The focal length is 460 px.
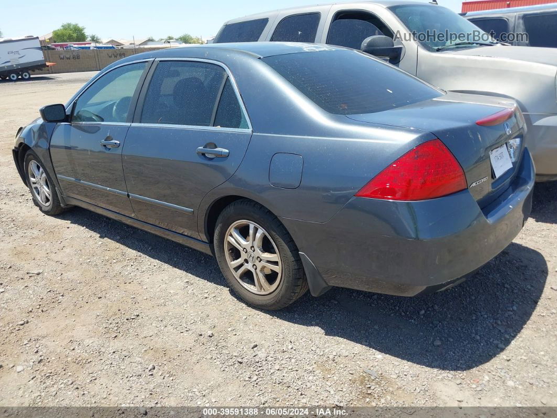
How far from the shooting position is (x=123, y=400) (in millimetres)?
2342

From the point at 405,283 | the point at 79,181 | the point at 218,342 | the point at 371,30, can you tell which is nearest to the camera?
the point at 405,283

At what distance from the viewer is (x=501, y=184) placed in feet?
8.75

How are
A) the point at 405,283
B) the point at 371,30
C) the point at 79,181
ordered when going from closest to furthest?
the point at 405,283
the point at 79,181
the point at 371,30

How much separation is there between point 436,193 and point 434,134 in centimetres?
29

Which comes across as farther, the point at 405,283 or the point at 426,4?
the point at 426,4

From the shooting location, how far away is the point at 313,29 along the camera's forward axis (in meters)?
5.44

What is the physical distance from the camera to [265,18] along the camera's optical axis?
6008 millimetres

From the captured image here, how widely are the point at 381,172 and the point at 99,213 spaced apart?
290 cm

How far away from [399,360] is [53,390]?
1873mm

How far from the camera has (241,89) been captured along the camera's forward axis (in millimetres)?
2871

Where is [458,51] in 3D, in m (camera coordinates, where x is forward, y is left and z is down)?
(4.73, -1.88, -1.64)

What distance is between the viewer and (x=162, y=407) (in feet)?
7.47

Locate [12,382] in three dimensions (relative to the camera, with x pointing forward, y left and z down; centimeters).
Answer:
(252, 147, 96)

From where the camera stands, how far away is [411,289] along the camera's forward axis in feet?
7.69

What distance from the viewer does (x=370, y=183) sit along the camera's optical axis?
88.9 inches

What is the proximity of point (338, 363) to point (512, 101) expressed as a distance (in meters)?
2.12

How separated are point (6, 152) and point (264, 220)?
7711 mm

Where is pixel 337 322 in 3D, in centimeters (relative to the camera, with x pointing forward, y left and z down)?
(285, -37, 71)

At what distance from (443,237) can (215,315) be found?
1569 mm

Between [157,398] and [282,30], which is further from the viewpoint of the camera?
[282,30]

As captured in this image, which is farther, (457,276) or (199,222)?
(199,222)

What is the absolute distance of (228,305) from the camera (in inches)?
123
